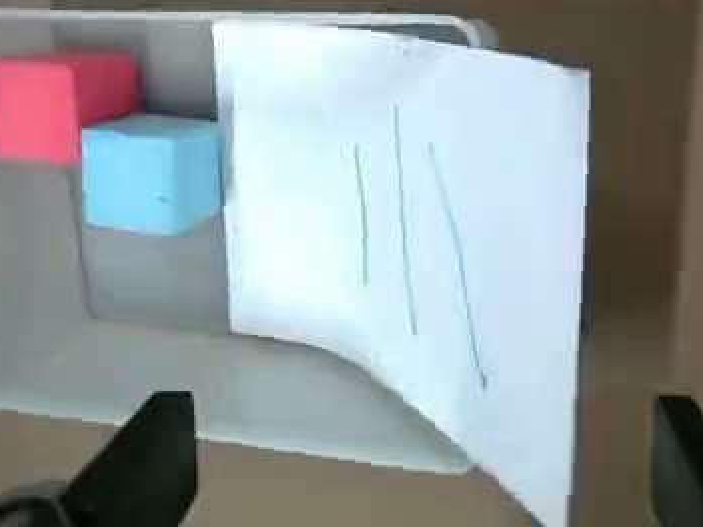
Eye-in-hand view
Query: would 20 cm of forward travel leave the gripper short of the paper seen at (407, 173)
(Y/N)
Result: Y
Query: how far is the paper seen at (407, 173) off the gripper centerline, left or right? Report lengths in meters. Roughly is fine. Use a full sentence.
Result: The left/right displacement of the paper seen at (407, 173) relative to the tool tip is 0.03 m left.
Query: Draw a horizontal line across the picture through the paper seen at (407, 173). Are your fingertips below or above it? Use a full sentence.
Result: The fingertips appear below the paper seen at (407, 173) in the picture.
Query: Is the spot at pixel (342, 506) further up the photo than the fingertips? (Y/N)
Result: N.
